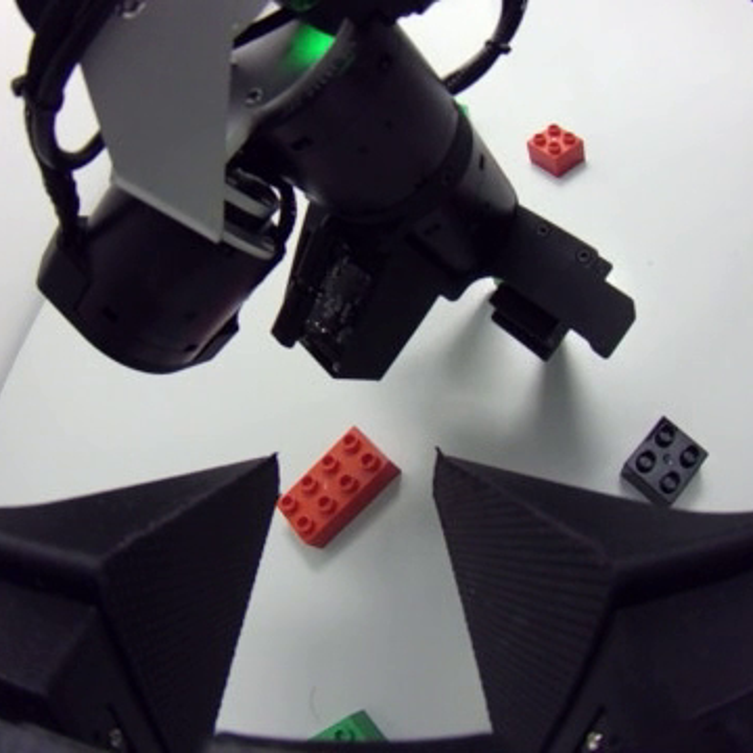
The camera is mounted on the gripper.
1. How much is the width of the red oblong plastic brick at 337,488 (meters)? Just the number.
0.04
